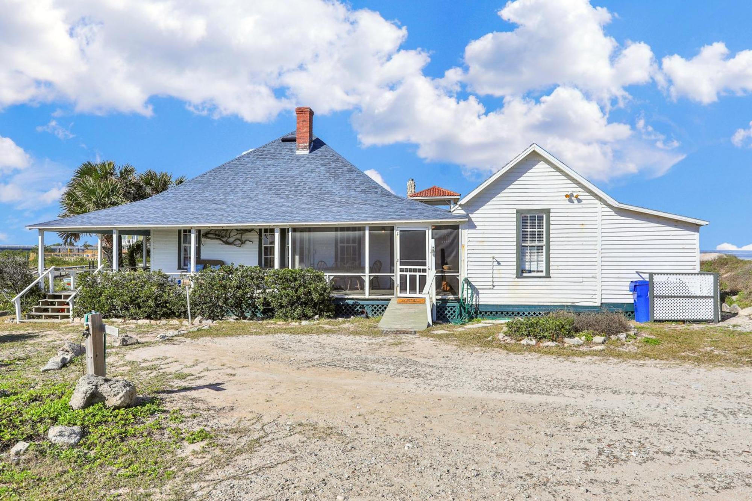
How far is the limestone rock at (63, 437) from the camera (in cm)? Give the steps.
Edge pixels: (47, 434), (82, 435)
Actual span ≈ 36.8 cm
Span in pixels = √((82 − 47)² + (435 − 434)²) = 35 px
Focal length ≈ 480 px
Distance = focal length × actual span ÷ span in pixels = 480 × 36.8 ÷ 35 = 504.7 cm
